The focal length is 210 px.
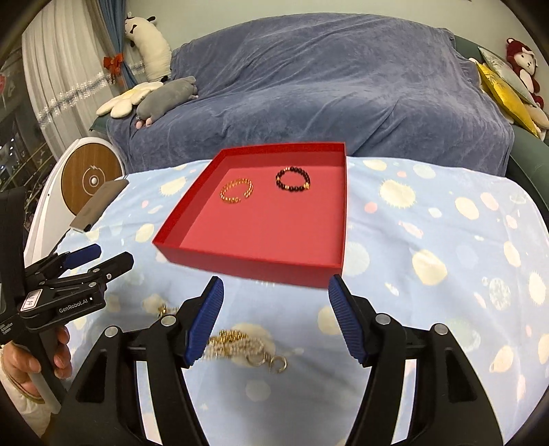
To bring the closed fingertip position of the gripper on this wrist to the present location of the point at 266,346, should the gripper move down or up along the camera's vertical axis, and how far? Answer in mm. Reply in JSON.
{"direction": "down", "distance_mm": 86}

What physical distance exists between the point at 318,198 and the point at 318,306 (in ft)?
0.546

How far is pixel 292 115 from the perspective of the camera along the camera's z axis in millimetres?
735

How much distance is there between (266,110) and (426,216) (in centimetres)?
71.3

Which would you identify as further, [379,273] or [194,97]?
[194,97]

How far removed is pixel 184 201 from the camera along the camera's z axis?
308 millimetres

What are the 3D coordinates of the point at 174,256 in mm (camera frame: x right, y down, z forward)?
(-133, 44, 255)

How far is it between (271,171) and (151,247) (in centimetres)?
25.6

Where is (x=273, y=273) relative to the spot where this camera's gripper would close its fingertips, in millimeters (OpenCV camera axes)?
(-2, 15, 85)

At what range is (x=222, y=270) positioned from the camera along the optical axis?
24.3 cm

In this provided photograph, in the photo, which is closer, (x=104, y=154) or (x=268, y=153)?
(x=268, y=153)

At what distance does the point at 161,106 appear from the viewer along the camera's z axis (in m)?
0.967

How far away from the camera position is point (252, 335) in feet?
0.642

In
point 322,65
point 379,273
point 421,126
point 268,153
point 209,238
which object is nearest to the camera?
point 379,273

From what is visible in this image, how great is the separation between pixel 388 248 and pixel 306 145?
0.715ft

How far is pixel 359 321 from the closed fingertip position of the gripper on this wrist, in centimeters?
6.5

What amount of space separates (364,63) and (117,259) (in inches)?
48.94

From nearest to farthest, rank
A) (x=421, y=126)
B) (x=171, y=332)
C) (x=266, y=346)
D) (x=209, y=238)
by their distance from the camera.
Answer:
(x=171, y=332)
(x=266, y=346)
(x=209, y=238)
(x=421, y=126)

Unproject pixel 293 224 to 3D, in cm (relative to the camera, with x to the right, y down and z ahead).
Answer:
(2.6, 0.2, 29.0)

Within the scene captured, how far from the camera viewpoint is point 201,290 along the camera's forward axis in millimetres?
243

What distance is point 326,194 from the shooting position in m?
0.317

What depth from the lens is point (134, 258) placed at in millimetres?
299

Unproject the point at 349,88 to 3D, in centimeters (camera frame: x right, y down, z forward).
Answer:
(32.0, -57.6, 73.4)

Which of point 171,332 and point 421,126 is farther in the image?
point 421,126

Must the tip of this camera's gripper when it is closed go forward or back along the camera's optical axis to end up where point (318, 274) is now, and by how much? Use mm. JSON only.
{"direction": "forward", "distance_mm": 64}

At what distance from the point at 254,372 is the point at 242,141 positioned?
0.839m

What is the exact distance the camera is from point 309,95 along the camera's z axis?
72.8cm
